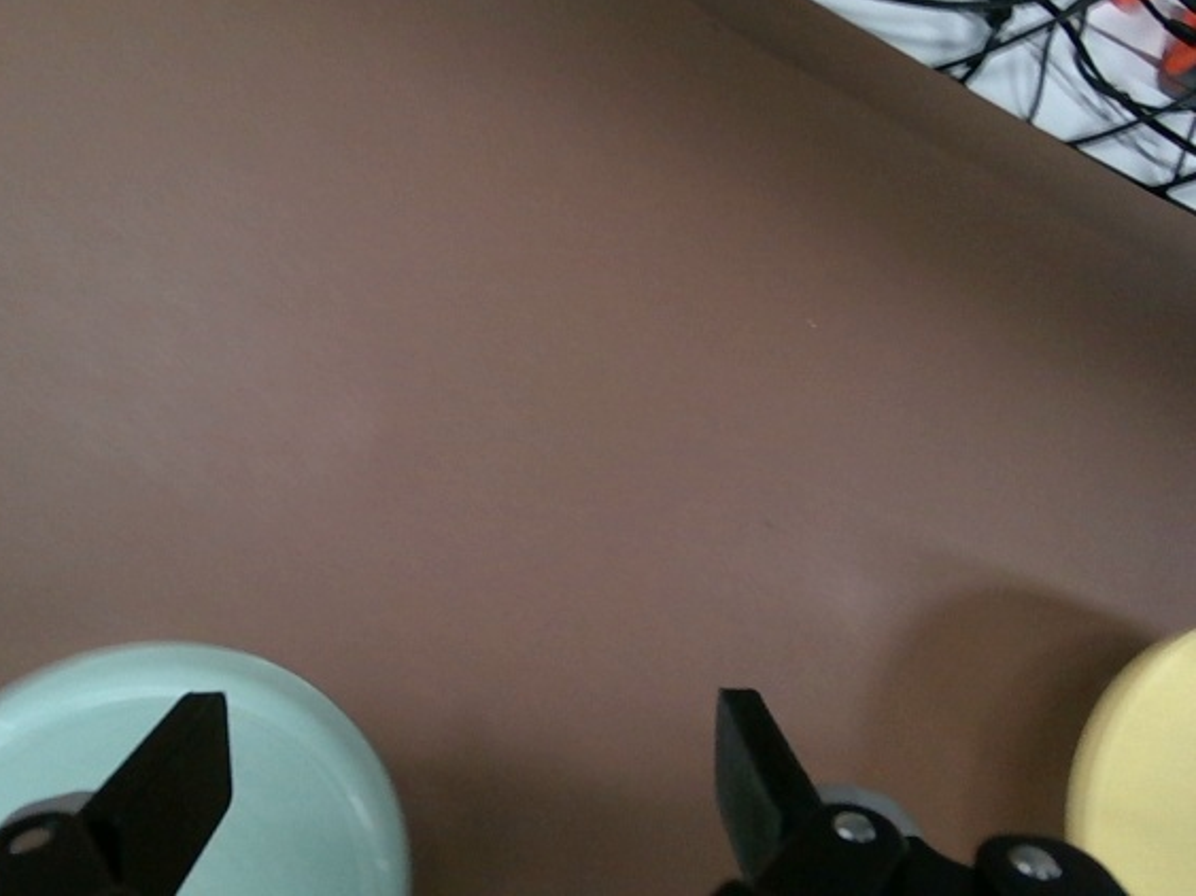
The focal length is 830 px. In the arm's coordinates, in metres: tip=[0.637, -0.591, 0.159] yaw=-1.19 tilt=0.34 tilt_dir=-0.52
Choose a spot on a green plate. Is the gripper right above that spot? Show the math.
Green plate: at (294, 801)
Where the gripper would land: (386, 604)
Error right in the image ≈ -0.034 m
Error up in the image ≈ -0.063 m
Image right, in the arm's axes = (cos(yaw), sin(yaw)) = (cos(-1.19), sin(-1.19)) = (0.372, -0.928)
Image up, in the arm's axes = (-sin(yaw), cos(yaw)) = (0.928, 0.372)
Move = error right * image right + error up * image up = -0.034 * (0.372, -0.928) + (-0.063) * (0.928, 0.372) = (-0.071, 0.008) m
New position = tip + move = (0.637, -0.591) + (-0.071, 0.008) = (0.566, -0.583) m
Distance to move = sqrt((-0.071)^2 + 0.008^2) = 0.071 m
Lined up (within 0.02 m)? 0.071 >= 0.02, so no
